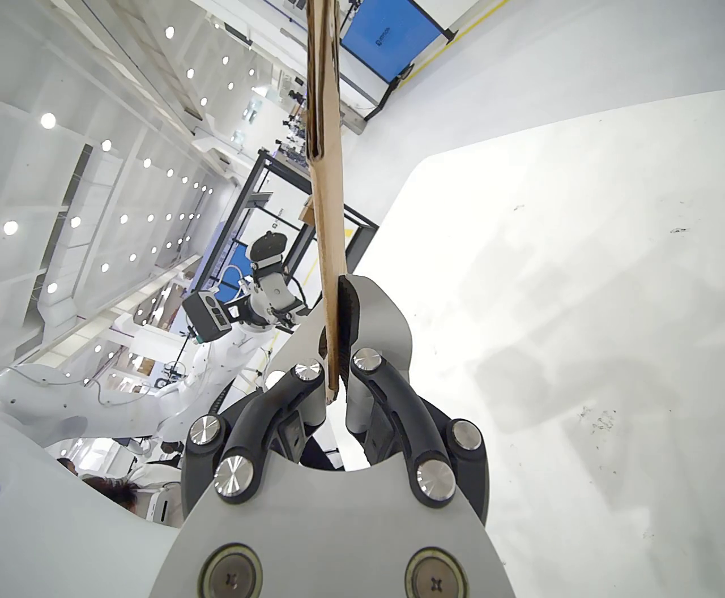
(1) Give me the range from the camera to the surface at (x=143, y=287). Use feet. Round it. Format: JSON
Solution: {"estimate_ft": 17}
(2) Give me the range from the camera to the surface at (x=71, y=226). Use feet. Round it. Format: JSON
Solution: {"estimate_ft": 12}
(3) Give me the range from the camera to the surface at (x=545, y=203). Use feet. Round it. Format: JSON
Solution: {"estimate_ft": 1}
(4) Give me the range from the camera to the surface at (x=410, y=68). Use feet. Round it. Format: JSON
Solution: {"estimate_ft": 12}
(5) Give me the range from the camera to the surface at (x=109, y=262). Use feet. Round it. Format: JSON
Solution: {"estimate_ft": 15}
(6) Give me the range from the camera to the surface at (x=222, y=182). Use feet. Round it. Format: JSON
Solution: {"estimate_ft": 19}
